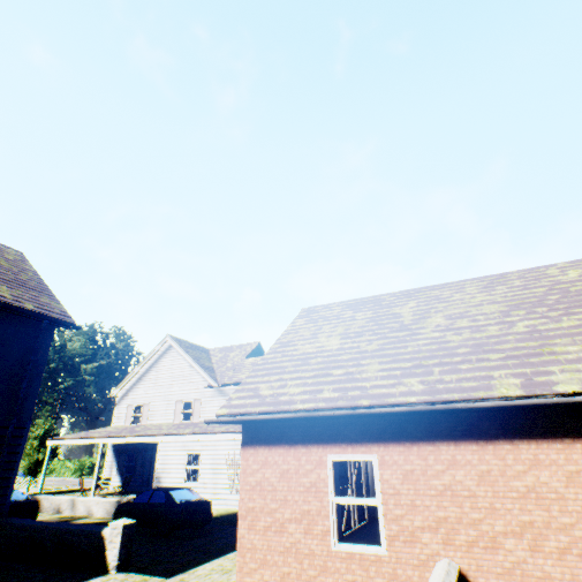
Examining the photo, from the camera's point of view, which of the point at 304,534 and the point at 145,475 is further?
the point at 145,475

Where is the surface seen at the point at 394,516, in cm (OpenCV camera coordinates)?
(188, 408, 682)

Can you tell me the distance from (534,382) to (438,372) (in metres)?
1.70

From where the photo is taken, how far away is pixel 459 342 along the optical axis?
8686 mm

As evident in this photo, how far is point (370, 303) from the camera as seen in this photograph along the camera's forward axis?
43.4 ft

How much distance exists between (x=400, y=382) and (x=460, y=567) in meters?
3.11

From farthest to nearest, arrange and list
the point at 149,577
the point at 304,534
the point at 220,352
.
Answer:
the point at 220,352 > the point at 149,577 > the point at 304,534

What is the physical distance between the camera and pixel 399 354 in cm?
901

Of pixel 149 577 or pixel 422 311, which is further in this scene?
pixel 422 311

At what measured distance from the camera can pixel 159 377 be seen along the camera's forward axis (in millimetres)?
30106

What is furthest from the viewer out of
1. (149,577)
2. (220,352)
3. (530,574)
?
(220,352)

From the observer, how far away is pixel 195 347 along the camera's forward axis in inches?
1280

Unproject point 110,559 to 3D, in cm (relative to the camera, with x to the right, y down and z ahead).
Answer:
(-425, 632, 896)

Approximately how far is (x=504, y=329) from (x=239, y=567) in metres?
7.74

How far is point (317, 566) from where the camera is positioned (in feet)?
23.3

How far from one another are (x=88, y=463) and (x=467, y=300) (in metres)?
79.8

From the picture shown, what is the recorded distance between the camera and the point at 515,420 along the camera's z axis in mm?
6510

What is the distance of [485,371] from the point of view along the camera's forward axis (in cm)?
731

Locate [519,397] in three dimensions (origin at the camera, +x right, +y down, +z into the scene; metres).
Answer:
(3.94, 1.83, 6.41)

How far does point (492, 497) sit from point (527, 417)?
4.77ft

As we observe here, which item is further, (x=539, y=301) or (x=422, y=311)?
(x=422, y=311)

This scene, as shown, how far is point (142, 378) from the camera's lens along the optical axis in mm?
30878

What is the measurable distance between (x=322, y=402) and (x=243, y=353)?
24163mm
